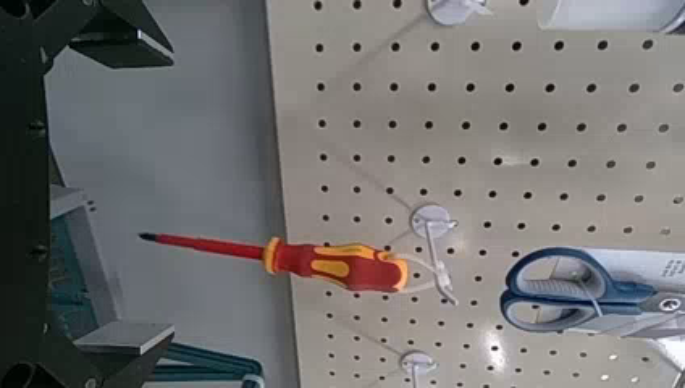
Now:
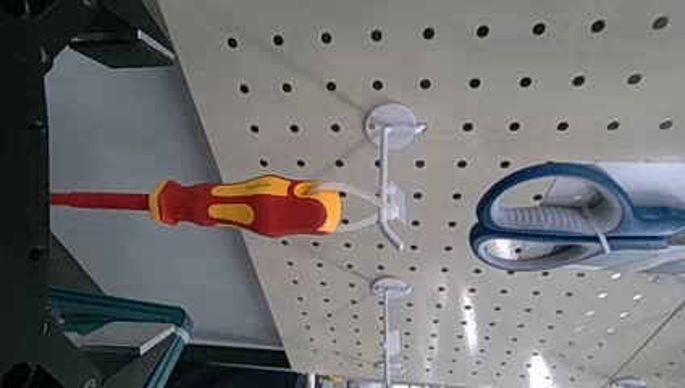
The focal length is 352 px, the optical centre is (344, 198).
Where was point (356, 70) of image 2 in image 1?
[409, 180]
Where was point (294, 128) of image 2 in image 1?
[357, 219]
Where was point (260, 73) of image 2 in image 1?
[339, 178]
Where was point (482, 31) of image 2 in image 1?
[497, 161]
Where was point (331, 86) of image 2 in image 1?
[390, 190]
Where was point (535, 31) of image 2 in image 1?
[532, 163]
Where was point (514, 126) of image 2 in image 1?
[521, 226]
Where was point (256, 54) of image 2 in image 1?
[339, 165]
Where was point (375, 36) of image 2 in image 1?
[425, 160]
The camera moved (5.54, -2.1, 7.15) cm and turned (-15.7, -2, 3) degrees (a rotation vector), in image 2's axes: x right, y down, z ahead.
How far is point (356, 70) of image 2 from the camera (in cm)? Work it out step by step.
Same point in image 1: (409, 180)
Lens distortion: small
With the camera's turn undone = (409, 180) rotated by (15.7, 2, -3) degrees = (422, 75)
Shift in x = 422 - 356 = 66 px
Pixels from centre = 422 - 344 = 78 px
Depth = (focal length × move right - pixels from centre × move ahead) / shift = (352 × 5.54 - 78 × 7.15) / 66 = (1950.08 - 557.7) / 66 = 1392.38 / 66 = 21.1 cm
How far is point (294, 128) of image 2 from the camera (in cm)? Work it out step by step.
Same point in image 1: (357, 219)
Lens distortion: small
With the camera's turn undone = (357, 219) rotated by (15.7, 2, -3) degrees = (368, 120)
Shift in x = 368 - 294 = 74 px
Pixels from centre = 368 - 344 = 24 px
Depth = (focal length × move right - pixels from centre × move ahead) / shift = (352 × 5.54 - 24 × 7.15) / 74 = (1950.08 - 171.6) / 74 = 1778.48 / 74 = 24.0 cm
